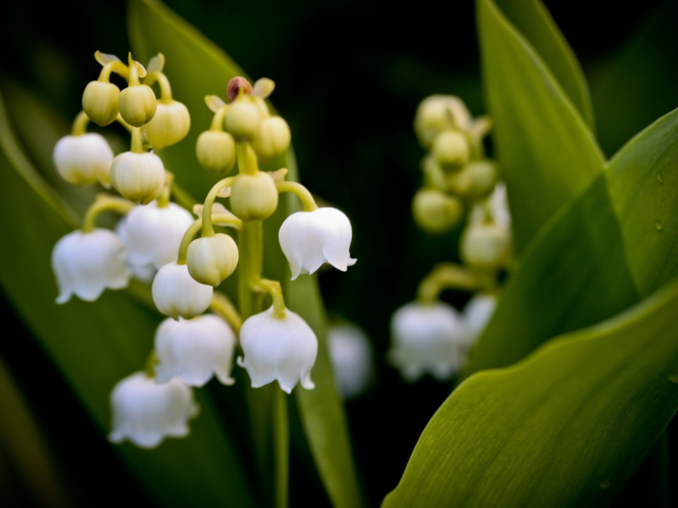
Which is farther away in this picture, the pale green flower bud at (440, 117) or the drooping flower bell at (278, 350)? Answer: The pale green flower bud
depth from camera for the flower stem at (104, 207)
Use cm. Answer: 10.2 cm
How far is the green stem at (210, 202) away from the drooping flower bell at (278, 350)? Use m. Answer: 0.015 m
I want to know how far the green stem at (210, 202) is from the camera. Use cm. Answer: 8.5 cm
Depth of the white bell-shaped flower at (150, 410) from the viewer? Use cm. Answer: 10.5 cm
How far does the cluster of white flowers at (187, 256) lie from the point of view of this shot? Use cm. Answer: 8.4 cm
